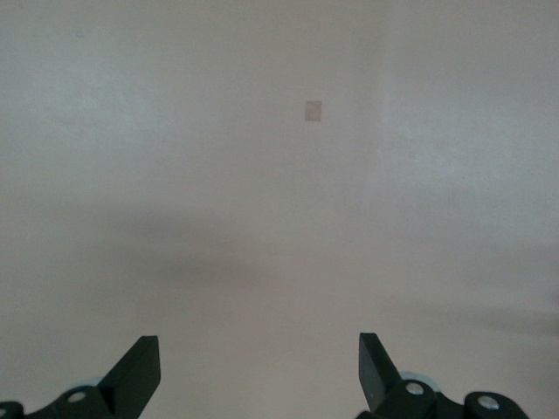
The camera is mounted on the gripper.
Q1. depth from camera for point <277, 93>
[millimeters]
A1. Point <277, 93> sits about 503 mm away.

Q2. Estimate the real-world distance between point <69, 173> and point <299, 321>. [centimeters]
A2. Just about 43.5 cm.

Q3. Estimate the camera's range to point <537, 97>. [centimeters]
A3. I'd estimate 48.6 cm.

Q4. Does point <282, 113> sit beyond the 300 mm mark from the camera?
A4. yes

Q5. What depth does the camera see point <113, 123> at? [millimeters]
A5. I'd estimate 520 mm.

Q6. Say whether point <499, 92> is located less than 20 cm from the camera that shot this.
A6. no

